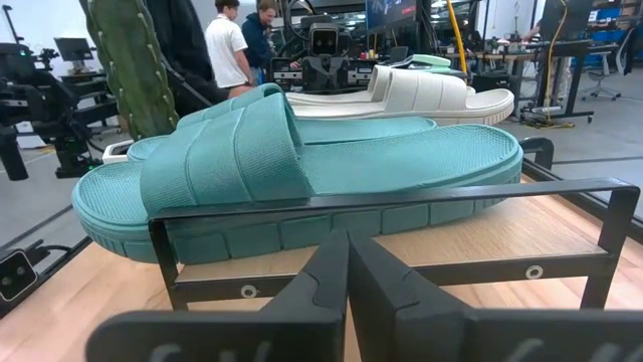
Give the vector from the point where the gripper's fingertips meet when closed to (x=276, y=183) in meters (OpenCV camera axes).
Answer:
(-0.028, -0.018, 0.037)

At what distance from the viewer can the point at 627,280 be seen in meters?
0.334

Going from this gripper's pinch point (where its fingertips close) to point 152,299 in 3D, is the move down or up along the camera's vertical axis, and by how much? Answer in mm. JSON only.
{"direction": "down", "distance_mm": 110}

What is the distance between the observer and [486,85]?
518.8cm

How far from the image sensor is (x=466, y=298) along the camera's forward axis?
0.327m

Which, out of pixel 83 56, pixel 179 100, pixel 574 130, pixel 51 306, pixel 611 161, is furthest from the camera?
pixel 83 56

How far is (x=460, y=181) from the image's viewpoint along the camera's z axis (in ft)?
0.547

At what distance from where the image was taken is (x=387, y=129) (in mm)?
276

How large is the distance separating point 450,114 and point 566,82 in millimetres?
5454

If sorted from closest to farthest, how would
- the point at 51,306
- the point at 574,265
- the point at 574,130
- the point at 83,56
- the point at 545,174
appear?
the point at 574,265, the point at 51,306, the point at 545,174, the point at 574,130, the point at 83,56

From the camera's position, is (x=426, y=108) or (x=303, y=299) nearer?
(x=303, y=299)

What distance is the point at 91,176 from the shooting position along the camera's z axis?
202 millimetres

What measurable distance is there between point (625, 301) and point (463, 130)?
259 mm

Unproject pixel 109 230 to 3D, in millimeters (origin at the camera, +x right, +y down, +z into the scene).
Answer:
(-102, 24, 159)

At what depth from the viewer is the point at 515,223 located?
0.173 meters

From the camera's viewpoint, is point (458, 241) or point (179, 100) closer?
point (458, 241)

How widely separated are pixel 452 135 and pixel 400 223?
0.285 feet

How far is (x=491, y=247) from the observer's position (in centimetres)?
15.7

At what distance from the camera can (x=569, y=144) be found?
3.470 m

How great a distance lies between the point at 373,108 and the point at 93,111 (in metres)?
0.751

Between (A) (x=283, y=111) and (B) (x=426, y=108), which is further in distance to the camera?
(B) (x=426, y=108)

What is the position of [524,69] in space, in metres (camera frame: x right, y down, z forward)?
(3.205, -1.725, 4.976)

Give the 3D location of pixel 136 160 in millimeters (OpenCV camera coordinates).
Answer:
(-127, -15, 229)

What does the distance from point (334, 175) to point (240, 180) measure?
56 mm

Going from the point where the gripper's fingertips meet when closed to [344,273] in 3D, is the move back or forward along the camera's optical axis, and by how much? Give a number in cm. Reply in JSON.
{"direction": "back", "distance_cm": 3.6}

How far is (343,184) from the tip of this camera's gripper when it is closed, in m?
0.062

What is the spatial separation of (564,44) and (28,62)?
5416mm
